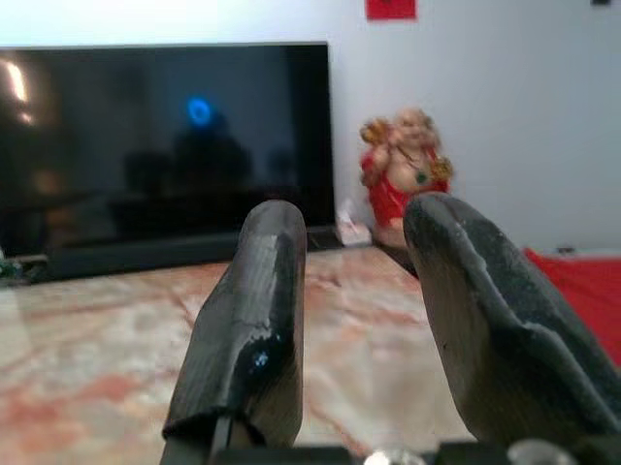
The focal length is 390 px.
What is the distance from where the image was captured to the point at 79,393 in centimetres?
40.0

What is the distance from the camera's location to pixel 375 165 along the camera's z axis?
51.96 inches

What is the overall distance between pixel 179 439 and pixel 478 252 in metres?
0.058

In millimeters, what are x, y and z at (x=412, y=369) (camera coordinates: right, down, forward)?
(105, 150, 415)

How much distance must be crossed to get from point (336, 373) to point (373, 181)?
1.010 metres

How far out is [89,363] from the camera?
17.87 inches

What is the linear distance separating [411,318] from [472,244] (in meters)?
0.478

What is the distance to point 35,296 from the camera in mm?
704

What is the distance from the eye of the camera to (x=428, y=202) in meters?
0.091

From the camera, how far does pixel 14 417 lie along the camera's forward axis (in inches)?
14.74

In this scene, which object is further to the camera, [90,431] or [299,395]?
[90,431]

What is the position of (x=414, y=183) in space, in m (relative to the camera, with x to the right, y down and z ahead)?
(0.350, -0.158, 1.356)

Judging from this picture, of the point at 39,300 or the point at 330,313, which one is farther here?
the point at 39,300

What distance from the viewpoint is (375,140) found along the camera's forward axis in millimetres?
1387

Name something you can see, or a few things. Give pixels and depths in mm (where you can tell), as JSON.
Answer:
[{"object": "red figurine", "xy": [403, 164], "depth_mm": 1356}, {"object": "dark TV", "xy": [146, 135]}]

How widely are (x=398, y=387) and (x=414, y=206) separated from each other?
34.0cm

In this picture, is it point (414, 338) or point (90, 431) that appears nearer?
point (90, 431)

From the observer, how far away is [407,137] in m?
1.352
